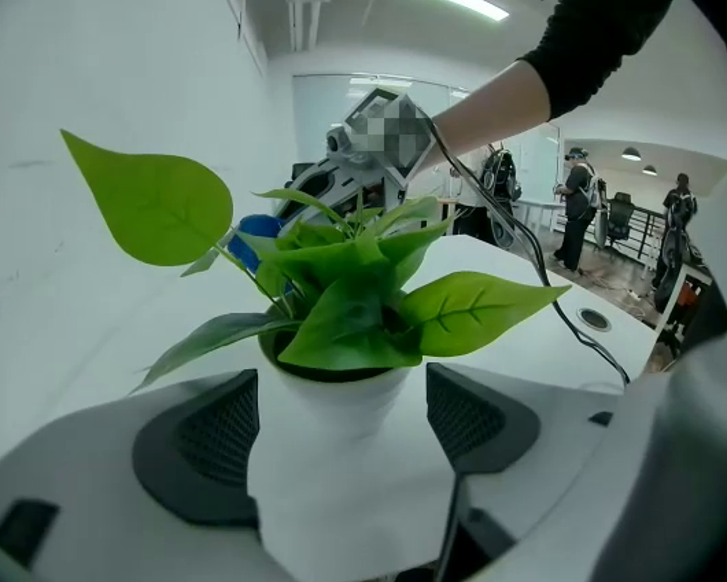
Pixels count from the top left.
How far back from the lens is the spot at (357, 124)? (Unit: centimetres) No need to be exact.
roughly 18 centimetres
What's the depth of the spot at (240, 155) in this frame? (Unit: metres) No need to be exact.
roughly 0.90 metres
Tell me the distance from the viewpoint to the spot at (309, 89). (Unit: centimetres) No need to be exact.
roughly 163 centimetres
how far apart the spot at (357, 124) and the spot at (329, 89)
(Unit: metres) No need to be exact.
roughly 2.58 metres
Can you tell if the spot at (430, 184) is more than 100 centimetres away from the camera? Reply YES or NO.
YES
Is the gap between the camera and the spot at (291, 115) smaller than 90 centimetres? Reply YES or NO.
NO
